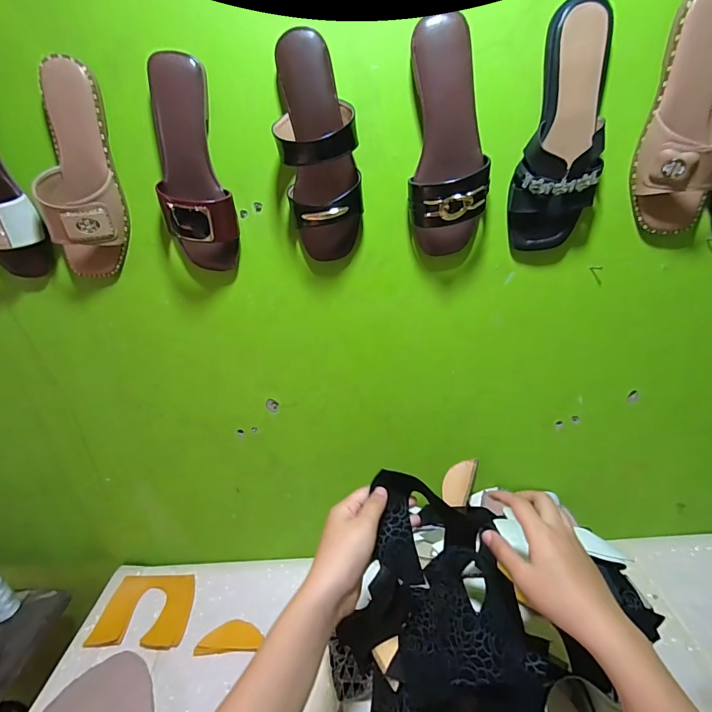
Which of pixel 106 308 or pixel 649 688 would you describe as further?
pixel 106 308

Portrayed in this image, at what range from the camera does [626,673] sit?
11.14 inches

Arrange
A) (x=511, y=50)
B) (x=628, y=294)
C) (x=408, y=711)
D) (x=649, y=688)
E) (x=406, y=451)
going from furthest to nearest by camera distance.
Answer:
(x=406, y=451) > (x=628, y=294) > (x=511, y=50) > (x=408, y=711) > (x=649, y=688)

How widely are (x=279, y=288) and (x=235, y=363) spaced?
13.9 centimetres

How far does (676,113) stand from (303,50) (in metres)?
0.413

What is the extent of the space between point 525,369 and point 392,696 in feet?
1.435

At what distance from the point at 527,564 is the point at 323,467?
0.407 meters

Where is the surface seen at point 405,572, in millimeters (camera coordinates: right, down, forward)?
(48, 207, 385)

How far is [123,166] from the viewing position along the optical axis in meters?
0.492

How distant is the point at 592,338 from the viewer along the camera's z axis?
586 mm

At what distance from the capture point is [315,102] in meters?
0.452

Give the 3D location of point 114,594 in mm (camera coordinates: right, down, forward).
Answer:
(-427, 421, 710)

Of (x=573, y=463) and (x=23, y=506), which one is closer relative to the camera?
(x=573, y=463)

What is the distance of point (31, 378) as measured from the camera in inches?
24.64

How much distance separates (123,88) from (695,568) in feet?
3.542

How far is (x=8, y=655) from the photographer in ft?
2.120

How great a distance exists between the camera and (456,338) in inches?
23.08

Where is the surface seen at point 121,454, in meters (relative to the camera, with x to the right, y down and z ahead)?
(-0.402, 0.169, 0.688)

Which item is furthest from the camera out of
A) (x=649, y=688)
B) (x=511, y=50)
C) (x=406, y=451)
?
(x=406, y=451)

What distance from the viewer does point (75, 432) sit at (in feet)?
2.189

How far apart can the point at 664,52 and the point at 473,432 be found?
526mm

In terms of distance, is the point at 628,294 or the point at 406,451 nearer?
the point at 628,294

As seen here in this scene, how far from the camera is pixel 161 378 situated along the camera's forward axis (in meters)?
0.622
